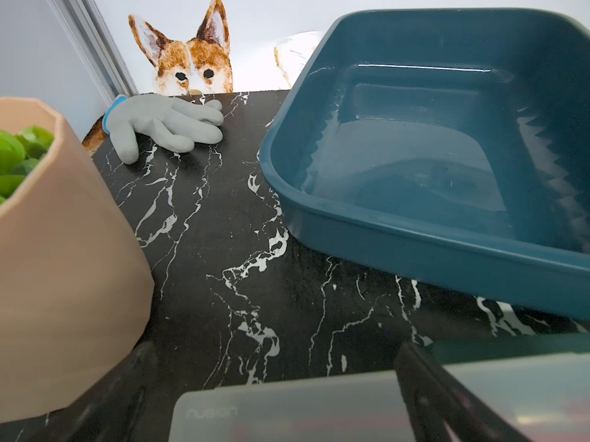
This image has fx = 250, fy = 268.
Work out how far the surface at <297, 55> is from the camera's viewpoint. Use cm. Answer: The range from the camera to the surface at <297, 55> is 37.9 cm.
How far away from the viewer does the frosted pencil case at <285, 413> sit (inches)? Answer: From where the picture was taken, the frosted pencil case at <285, 413> is about 4.5 in away.
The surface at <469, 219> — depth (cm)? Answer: The estimated depth of the surface at <469, 219> from the camera is 21.2 cm.
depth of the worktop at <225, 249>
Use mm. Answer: The distance from the camera to the worktop at <225, 249> is 204 mm.
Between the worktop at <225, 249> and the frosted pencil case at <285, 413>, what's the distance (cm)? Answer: The worktop at <225, 249> and the frosted pencil case at <285, 413> sit about 12.1 cm from each other.
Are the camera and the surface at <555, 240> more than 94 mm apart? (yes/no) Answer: yes
